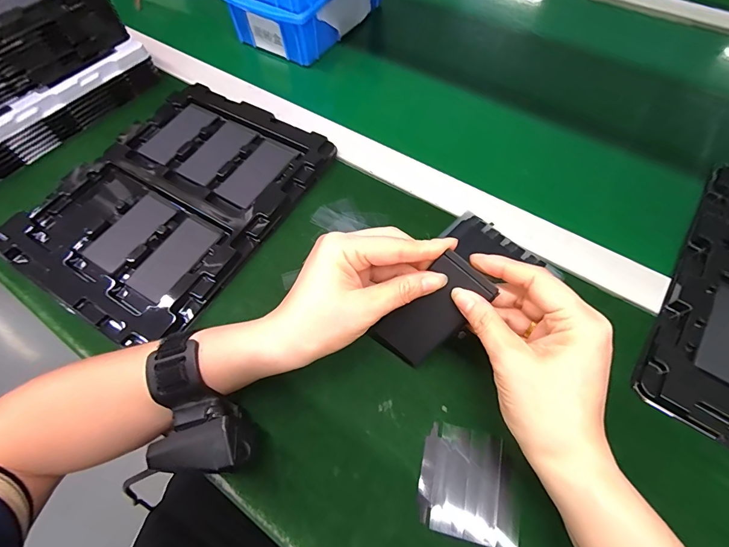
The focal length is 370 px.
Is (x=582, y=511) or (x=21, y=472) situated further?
(x=21, y=472)

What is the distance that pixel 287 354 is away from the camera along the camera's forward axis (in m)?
0.228

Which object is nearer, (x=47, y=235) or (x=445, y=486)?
(x=445, y=486)

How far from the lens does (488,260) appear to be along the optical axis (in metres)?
0.238

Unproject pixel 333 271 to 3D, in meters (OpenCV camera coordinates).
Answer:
(-0.019, -0.001, 0.231)

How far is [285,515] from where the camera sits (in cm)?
24.9

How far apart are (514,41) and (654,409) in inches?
18.55

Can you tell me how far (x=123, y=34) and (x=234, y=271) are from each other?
351 mm

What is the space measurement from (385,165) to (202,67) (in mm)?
303

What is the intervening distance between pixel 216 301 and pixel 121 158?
0.211 meters

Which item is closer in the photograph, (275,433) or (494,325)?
(494,325)

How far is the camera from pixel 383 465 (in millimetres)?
263

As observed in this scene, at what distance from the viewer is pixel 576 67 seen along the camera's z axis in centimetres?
48.2

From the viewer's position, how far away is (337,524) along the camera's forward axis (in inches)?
9.69

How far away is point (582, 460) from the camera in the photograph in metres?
0.189

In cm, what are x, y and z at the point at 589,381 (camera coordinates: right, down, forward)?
(11.7, 5.6, 19.5)

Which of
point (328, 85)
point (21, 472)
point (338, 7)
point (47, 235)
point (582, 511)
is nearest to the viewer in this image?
point (582, 511)

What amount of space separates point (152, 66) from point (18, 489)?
46.7 cm

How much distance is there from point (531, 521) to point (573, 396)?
4.46 inches

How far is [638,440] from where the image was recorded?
0.270m

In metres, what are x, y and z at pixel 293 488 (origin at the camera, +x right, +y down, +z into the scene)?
(-0.050, 0.150, 0.256)

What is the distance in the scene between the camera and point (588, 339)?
0.650 feet

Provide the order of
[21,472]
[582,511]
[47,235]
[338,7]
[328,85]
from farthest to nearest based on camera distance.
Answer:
1. [328,85]
2. [338,7]
3. [47,235]
4. [21,472]
5. [582,511]
